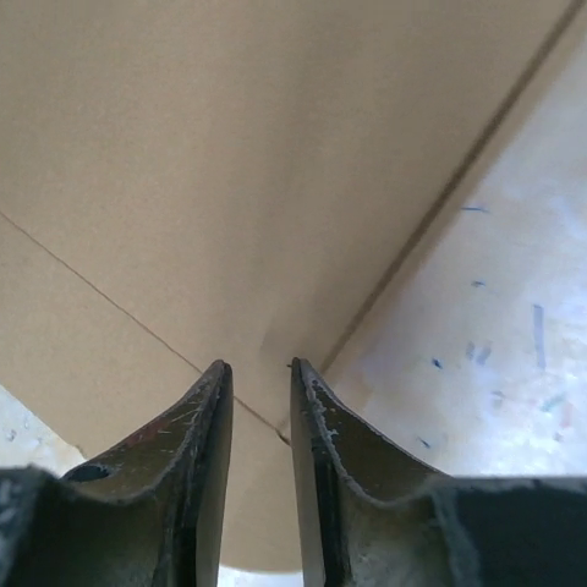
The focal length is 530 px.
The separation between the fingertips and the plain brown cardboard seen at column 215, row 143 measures 71 millimeters.
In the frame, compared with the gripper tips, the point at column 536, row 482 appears lower.
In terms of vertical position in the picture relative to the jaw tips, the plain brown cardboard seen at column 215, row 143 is further up.
